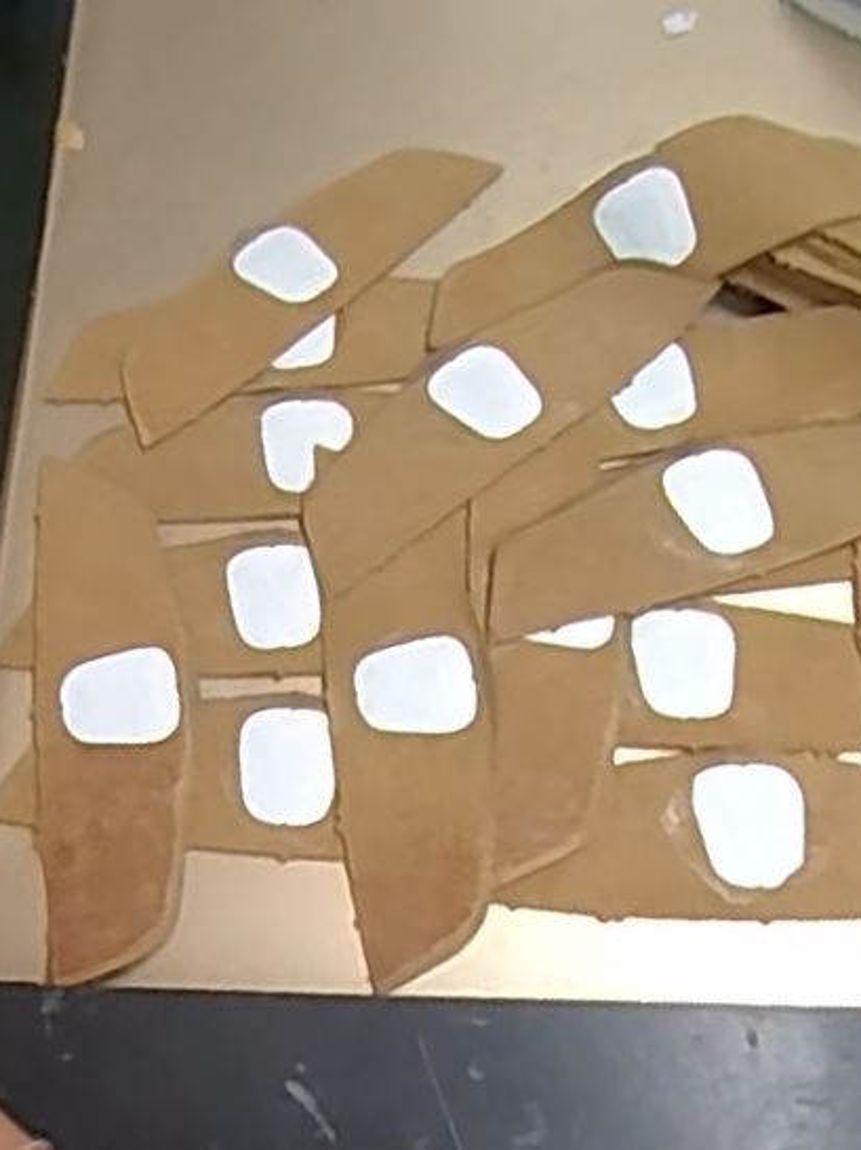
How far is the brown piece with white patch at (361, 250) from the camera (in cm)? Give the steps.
Edges: (137, 436), (489, 161)
Physical size ~ 18.0 cm
Size in pixels = sqrt((489 - 137)**2 + (436 - 161)**2) = 447 px
Focal length ~ 1330 px
Distance = focal length * physical size / size in pixels = 1330 * 18.0 / 447 = 53.6 cm
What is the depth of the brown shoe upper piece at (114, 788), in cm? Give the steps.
Edges: (84, 468), (97, 980)
Physical size ~ 17.2 cm
Size in pixels = sqrt((97 - 84)**2 + (980 - 468)**2) = 512 px
Distance = focal length * physical size / size in pixels = 1330 * 17.2 / 512 = 44.7 cm
